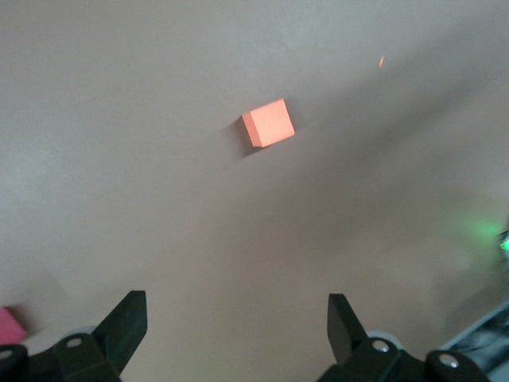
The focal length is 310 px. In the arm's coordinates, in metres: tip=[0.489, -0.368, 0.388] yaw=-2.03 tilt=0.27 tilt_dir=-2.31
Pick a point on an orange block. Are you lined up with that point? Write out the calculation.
Orange block: at (269, 126)
Where the gripper would land: (194, 196)
Error right in the picture ≈ 0.119 m
Error up in the picture ≈ 0.115 m
Picture right, in the arm's axes = (cos(yaw), sin(yaw)) = (cos(-2.03), sin(-2.03)) = (-0.443, -0.896)
Picture up, in the arm's axes = (-sin(yaw), cos(yaw)) = (0.896, -0.443)
Move = error right × picture right + error up × picture up = 0.119 × (-0.443, -0.896) + 0.115 × (0.896, -0.443) = (0.050, -0.158) m
Target = tip + move = (0.489, -0.368) + (0.050, -0.158) = (0.539, -0.526) m
Distance to move = √(0.050² + (-0.158)²) = 0.166 m
Lined up (within 0.02 m)? 0.166 ≥ 0.02, so no
